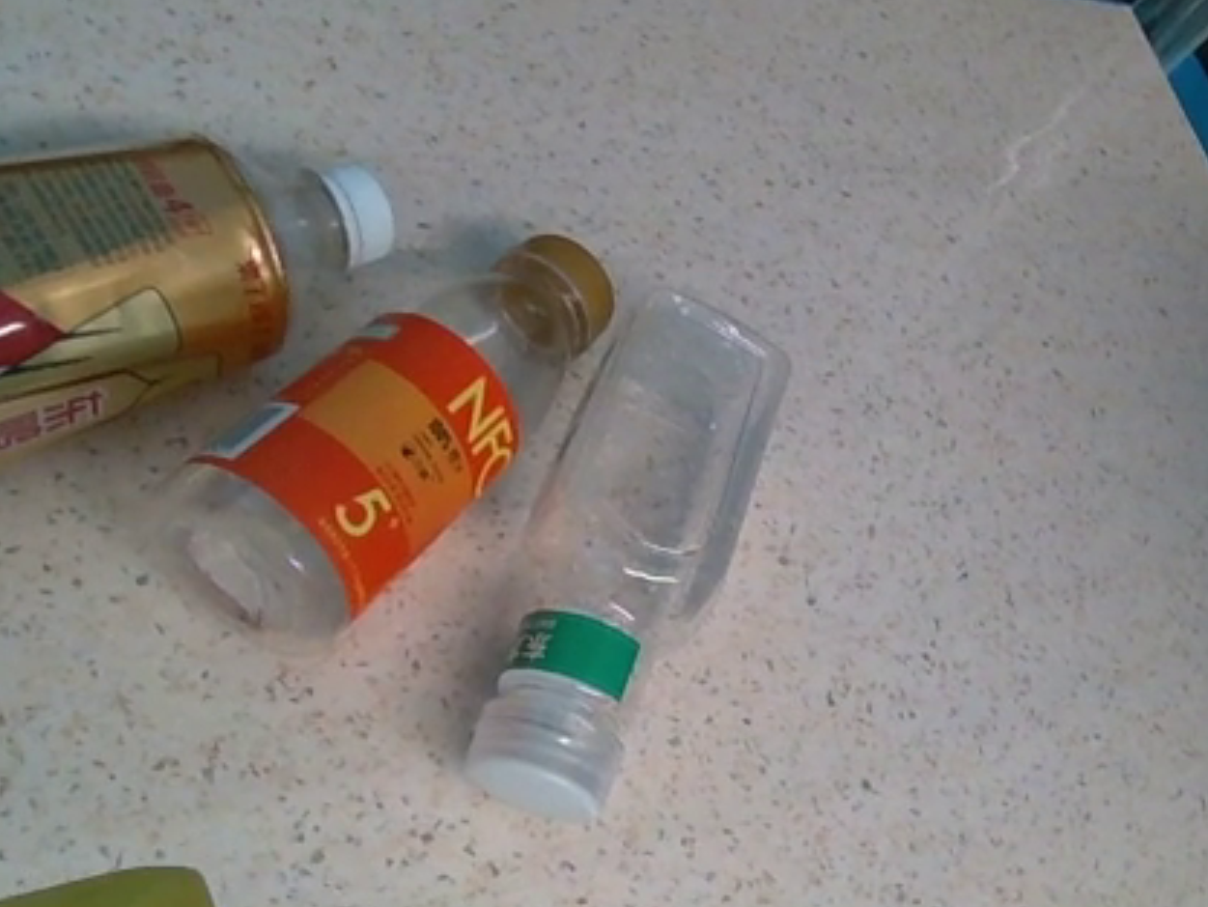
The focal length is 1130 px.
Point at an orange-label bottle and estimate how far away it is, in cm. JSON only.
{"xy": [378, 447], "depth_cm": 28.9}
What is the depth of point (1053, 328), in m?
0.541
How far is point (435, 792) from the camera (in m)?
0.321
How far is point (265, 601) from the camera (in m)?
0.295
